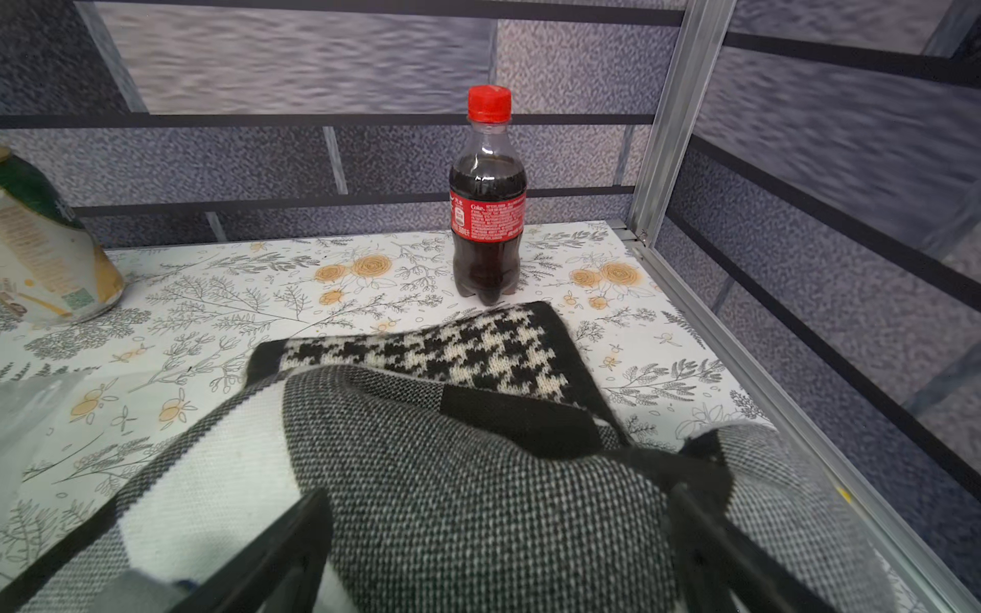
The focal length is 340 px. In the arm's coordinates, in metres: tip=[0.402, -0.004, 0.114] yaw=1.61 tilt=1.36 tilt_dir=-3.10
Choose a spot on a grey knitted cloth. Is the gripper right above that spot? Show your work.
Grey knitted cloth: pixel (477, 478)
Going straight down, the gripper lands at: (496, 513)
Gap right in the image ≈ -0.006 m
Gap up in the image ≈ 0.011 m
Image right, in the arm's axes = (cos(yaw), sin(yaw)) = (cos(1.61), sin(1.61)) = (-0.039, 0.999)
Image up, in the arm's axes = (-sin(yaw), cos(yaw)) = (-0.999, -0.039)
Move = gap right × image right + gap up × image up = -0.006 × (-0.039, 0.999) + 0.011 × (-0.999, -0.039) = (-0.011, -0.006) m
Goal = tip + move = (0.402, -0.004) + (-0.011, -0.006) = (0.391, -0.010) m
Length of the move = √((-0.011)² + (-0.006)²) = 0.013 m
Lined up (within 0.02 m)? 0.013 < 0.02, so yes
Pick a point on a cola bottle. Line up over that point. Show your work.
Cola bottle: pixel (488, 195)
Going straight down, the gripper lands at: (496, 513)
Gap right in the image ≈ -0.008 m
Gap up in the image ≈ 0.214 m
Image right, in the arm's axes = (cos(yaw), sin(yaw)) = (cos(1.61), sin(1.61)) = (-0.039, 0.999)
Image up, in the arm's axes = (-sin(yaw), cos(yaw)) = (-0.999, -0.039)
Move = gap right × image right + gap up × image up = -0.008 × (-0.039, 0.999) + 0.214 × (-0.999, -0.039) = (-0.213, -0.016) m
Goal = tip + move = (0.402, -0.004) + (-0.213, -0.016) = (0.189, -0.020) m
Length of the move = √((-0.213)² + (-0.016)²) = 0.214 m
Lined up already (within 0.02 m)? 0.214 ≥ 0.02, so no
